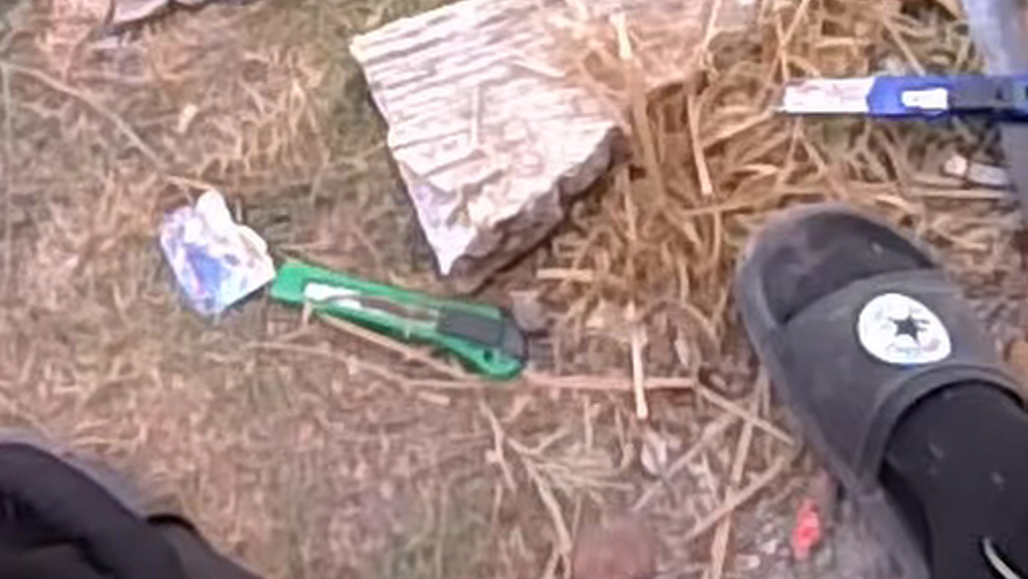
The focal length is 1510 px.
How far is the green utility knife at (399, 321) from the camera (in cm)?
79.7
